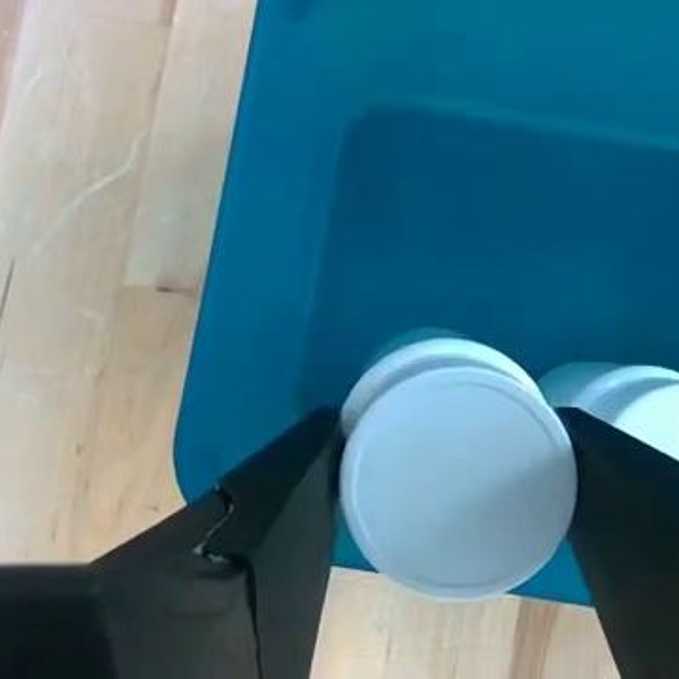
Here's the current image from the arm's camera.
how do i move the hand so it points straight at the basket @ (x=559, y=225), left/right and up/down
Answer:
3.6 cm to the right, 2.2 cm up
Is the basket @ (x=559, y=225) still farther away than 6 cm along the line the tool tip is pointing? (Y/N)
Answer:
Y
